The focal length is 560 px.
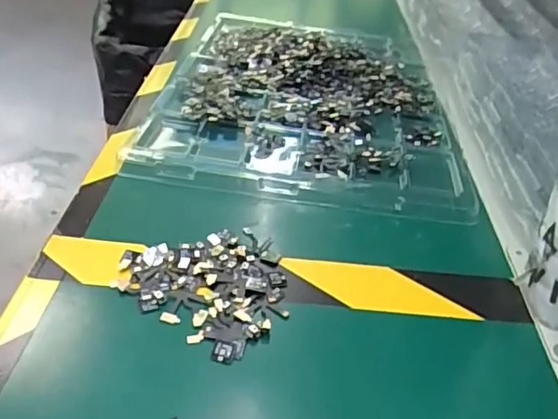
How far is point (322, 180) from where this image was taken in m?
0.437

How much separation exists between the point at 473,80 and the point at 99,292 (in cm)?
40.8

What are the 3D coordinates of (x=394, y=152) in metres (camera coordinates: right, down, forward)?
(0.098, -0.048, 0.474)

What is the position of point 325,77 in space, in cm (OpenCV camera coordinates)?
(4.8, -13.8, 58.4)

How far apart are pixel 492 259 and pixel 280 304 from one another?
0.183 meters

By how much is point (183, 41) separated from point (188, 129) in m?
0.245

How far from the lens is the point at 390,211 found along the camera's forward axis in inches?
15.95

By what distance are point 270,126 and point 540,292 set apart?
264 millimetres

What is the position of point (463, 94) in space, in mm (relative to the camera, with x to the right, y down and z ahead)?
(188, -117, 567)

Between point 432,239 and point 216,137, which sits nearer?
point 432,239

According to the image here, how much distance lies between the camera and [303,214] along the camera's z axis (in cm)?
41.0

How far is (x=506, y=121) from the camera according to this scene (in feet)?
1.473

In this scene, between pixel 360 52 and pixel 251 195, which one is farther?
pixel 360 52

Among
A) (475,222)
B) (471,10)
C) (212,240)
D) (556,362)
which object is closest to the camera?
(556,362)

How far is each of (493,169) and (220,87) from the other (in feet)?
0.866

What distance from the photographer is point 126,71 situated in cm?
96.2

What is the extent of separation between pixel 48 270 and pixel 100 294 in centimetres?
3.9

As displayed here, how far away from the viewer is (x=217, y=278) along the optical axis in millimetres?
337

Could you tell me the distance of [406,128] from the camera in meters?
0.521

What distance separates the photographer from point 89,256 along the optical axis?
0.347 metres

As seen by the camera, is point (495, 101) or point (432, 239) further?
point (495, 101)

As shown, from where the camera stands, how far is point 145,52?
953mm

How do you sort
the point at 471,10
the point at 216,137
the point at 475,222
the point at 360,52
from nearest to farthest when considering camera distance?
the point at 475,222 → the point at 216,137 → the point at 360,52 → the point at 471,10
